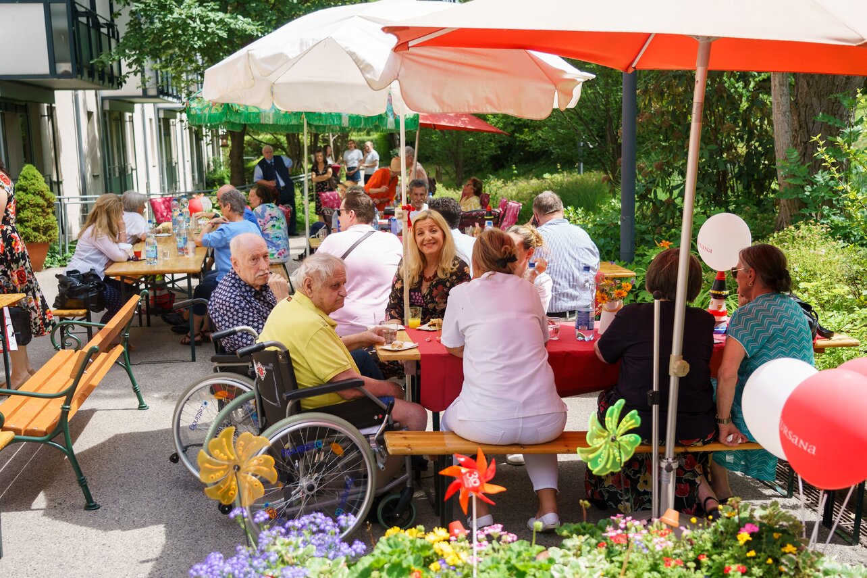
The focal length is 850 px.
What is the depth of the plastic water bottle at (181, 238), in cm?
794.1
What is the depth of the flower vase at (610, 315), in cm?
450.0
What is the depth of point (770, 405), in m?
2.648
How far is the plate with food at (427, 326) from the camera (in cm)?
483.2
